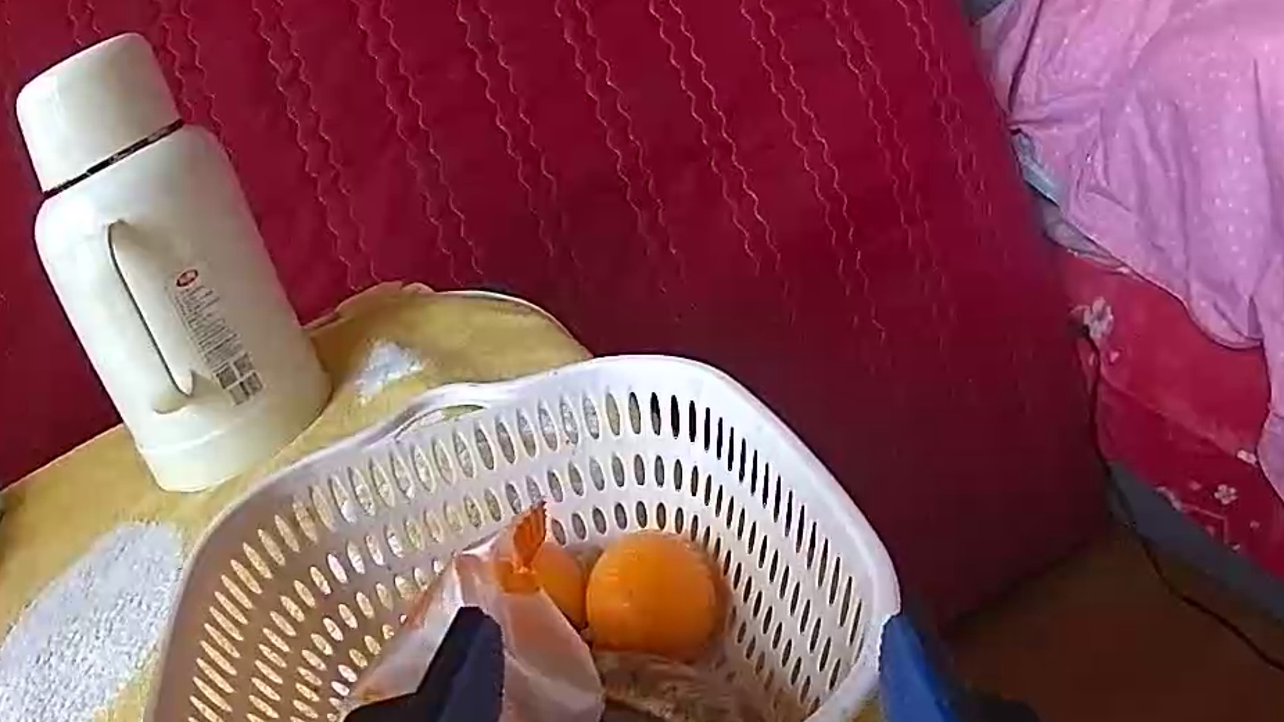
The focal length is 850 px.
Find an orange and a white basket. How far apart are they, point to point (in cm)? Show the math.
Orange: at (651, 591), depth ≈ 23.0 cm
White basket: at (304, 578), depth ≈ 24.3 cm
Gap across the image ≈ 10.9 cm
Depth gap = 24.3 - 23.0 = 1.3 cm
Straight-line distance = √(gap across the image² + depth gap²) = √(10.9² + 1.3²) = 11.0 cm
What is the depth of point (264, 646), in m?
0.218
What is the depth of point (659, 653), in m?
0.227
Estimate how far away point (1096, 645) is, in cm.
99.1
